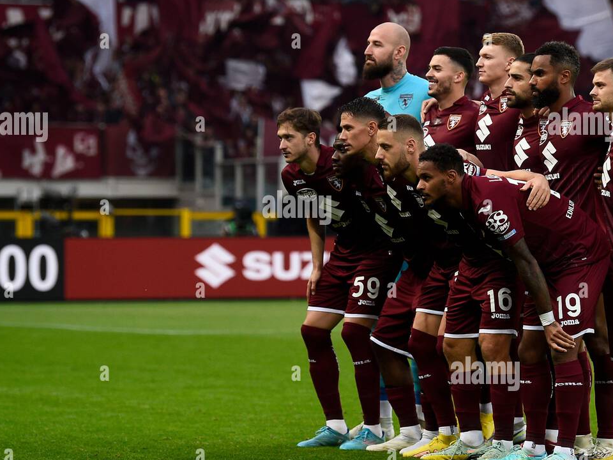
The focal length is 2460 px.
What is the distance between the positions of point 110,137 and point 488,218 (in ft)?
136

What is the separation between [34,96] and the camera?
52.3 m

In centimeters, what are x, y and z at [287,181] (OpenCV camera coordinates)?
(-12, -32, 1628)

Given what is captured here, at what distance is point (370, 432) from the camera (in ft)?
53.7

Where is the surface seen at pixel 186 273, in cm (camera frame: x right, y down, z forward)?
(-212, 76, 4333)

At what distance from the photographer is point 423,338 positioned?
50.4ft

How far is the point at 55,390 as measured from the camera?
867 inches

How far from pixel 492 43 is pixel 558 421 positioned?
294cm

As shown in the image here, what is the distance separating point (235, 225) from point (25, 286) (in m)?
5.83

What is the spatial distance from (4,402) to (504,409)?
679cm

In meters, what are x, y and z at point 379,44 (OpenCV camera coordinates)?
(0.50, -1.26, 16.69)

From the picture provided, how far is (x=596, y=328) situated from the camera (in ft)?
49.0

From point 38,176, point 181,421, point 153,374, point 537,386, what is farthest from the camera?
point 38,176

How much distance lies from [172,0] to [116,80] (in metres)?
2.14

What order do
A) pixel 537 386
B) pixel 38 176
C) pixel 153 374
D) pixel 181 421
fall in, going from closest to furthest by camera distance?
1. pixel 537 386
2. pixel 181 421
3. pixel 153 374
4. pixel 38 176

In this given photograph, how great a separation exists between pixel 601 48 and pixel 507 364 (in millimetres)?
45482

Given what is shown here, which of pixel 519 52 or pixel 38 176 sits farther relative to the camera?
pixel 38 176

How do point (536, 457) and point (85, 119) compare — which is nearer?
point (536, 457)

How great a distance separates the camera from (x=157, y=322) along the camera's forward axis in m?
35.2

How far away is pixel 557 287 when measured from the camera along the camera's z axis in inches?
542

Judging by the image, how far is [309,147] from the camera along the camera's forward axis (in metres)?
15.9

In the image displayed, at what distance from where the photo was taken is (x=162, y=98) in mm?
53654

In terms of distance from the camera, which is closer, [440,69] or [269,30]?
[440,69]
